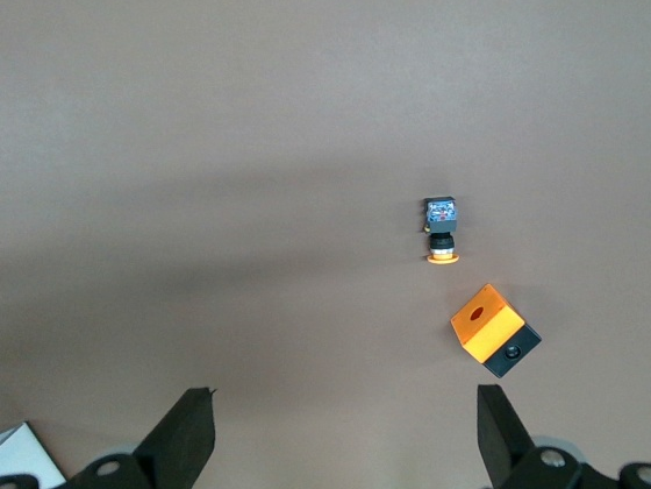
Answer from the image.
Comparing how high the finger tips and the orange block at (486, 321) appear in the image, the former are lower.
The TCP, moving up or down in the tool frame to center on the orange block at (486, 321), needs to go 8.8 centimeters down.
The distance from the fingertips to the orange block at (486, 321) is 38.8 centimeters.
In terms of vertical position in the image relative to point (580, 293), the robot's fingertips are further down.
